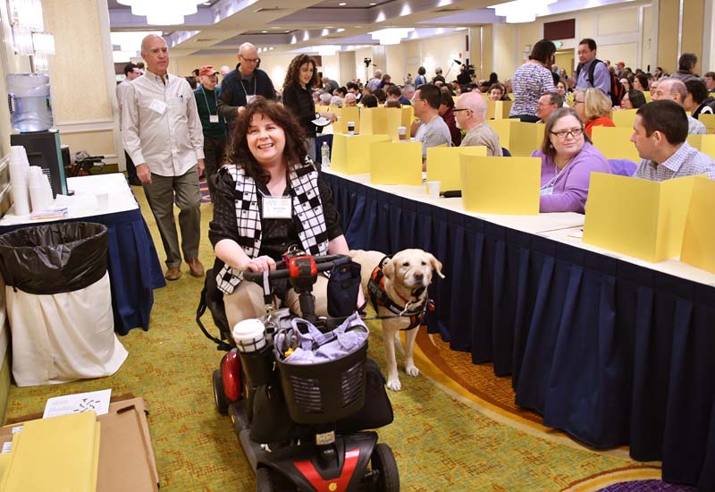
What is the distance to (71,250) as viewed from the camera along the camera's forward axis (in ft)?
9.49

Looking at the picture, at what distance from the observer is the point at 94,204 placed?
3689mm

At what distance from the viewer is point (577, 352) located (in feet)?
7.93

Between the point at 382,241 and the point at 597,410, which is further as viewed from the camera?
the point at 382,241

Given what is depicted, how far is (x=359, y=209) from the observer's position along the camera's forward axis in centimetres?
421

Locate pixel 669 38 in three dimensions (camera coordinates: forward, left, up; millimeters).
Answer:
(14195, -6869, 4550)

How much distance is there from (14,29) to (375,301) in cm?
377

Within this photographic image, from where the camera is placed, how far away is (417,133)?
4930mm

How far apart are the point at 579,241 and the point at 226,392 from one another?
143 cm

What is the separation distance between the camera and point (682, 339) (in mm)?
2012

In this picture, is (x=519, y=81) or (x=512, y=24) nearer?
(x=519, y=81)

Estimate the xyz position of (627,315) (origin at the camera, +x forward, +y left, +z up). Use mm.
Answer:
(2236, -937, -240)

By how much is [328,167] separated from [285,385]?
11.6 feet

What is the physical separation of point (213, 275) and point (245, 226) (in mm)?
244

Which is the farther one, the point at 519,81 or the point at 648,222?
the point at 519,81

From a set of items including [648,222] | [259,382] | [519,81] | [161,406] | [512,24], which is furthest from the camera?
[512,24]

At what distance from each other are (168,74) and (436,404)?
289 cm

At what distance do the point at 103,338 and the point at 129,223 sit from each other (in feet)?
2.21

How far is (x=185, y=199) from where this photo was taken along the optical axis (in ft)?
14.5

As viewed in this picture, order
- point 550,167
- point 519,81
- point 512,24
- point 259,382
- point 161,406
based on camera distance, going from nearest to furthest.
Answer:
point 259,382 → point 161,406 → point 550,167 → point 519,81 → point 512,24

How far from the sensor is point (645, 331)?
214 centimetres

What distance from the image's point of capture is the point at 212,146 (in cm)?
659

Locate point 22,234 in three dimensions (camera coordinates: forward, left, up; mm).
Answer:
(3135, 1625, 54)
